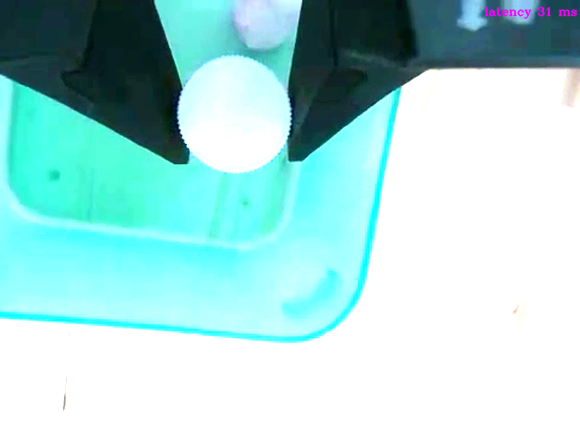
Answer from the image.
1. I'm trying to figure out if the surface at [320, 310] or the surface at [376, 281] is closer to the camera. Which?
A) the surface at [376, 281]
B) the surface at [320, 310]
B) the surface at [320, 310]
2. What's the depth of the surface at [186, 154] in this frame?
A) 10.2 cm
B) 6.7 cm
A) 10.2 cm
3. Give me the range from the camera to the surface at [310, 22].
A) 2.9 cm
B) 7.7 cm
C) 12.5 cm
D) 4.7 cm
B) 7.7 cm
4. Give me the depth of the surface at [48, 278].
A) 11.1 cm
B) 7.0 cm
A) 11.1 cm
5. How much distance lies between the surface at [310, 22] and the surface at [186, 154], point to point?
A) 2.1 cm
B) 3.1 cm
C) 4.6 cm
C) 4.6 cm
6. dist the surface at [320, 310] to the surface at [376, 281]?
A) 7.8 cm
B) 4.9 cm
A) 7.8 cm
